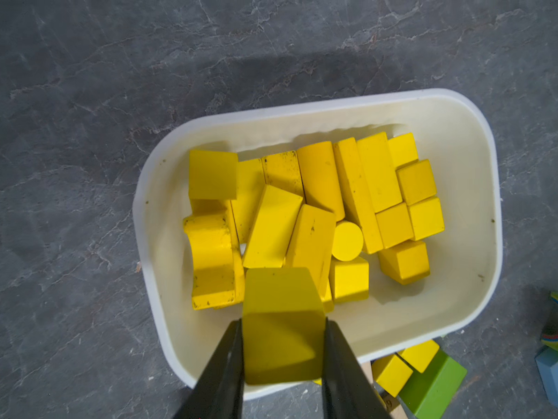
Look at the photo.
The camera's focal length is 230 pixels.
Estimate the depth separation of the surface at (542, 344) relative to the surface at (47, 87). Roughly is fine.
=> Estimated 108 mm.
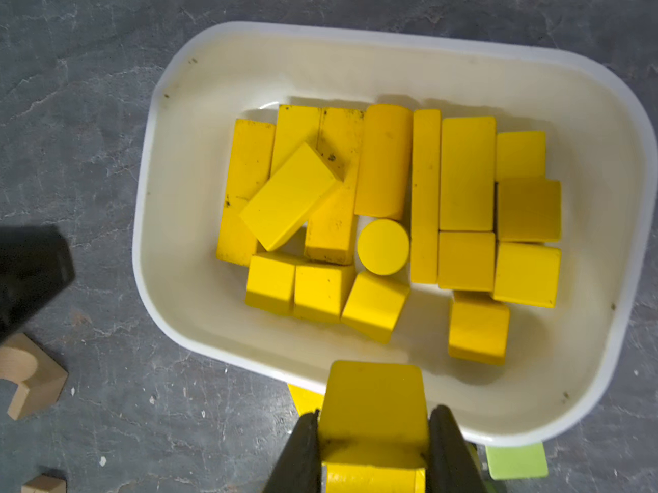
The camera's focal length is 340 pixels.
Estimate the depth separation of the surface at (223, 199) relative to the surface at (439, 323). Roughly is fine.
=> Estimated 45 mm.
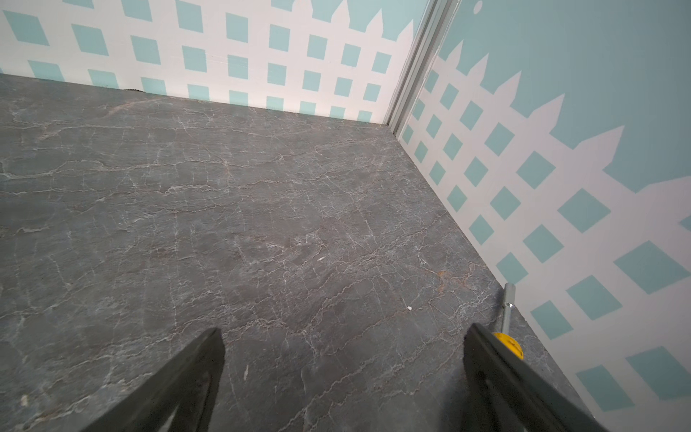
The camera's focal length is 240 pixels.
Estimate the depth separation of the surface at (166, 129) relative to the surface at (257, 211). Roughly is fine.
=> Estimated 53 mm.
